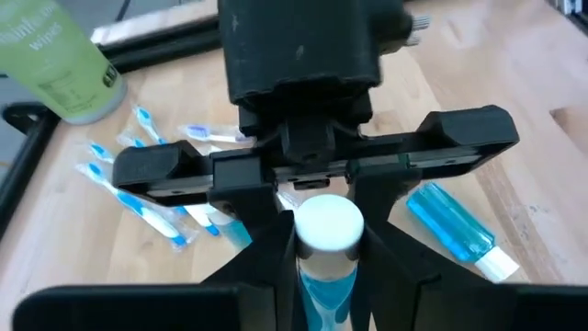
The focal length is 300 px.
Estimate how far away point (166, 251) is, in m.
0.297
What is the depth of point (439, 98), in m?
0.331
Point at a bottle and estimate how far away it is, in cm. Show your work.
Position in the image: (51, 59)
Edges: (24, 85), (83, 33)
Apparent span = √((83 - 24)² + (85 - 33)²) = 79 px
Real span ≈ 9.8 cm
Distance from the camera = focal length · real span / apparent span = 300 · 9.8 / 79 = 37.2 cm
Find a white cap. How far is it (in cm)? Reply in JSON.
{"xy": [497, 266], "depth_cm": 22.7}
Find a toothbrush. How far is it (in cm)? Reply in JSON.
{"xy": [90, 169], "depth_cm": 35.9}
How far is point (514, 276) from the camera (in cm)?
22.5
